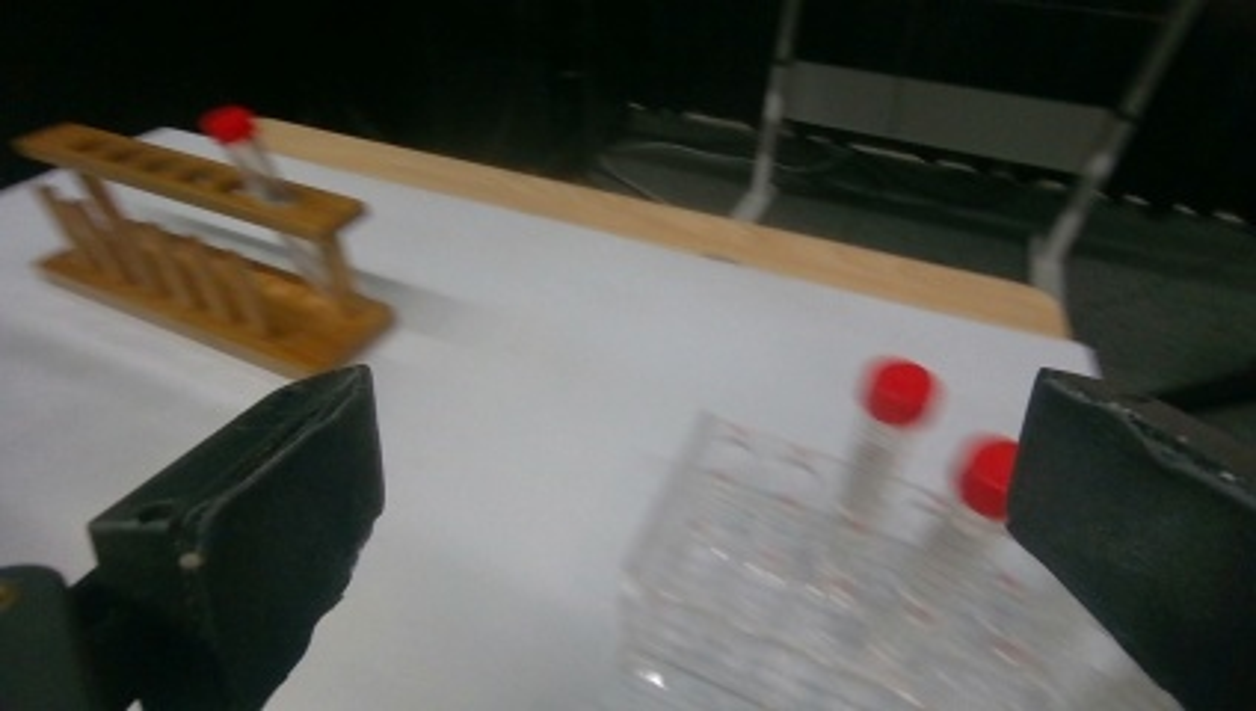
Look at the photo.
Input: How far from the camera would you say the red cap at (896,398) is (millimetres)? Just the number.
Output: 186
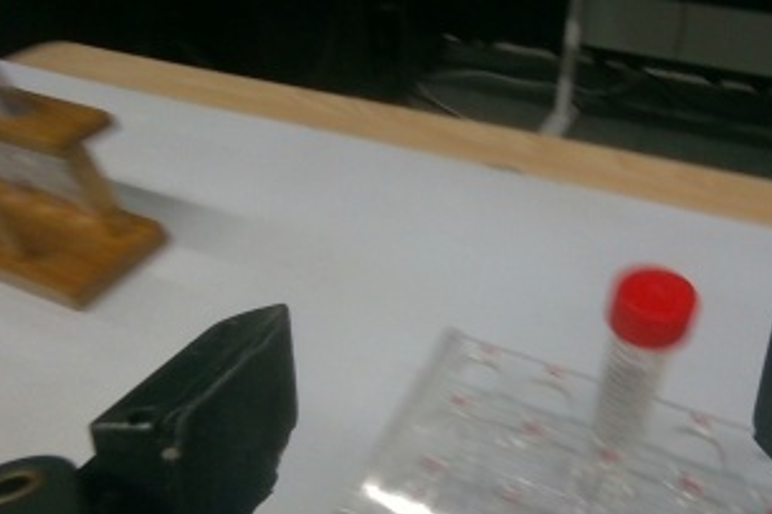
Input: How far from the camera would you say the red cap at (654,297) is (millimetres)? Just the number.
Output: 132
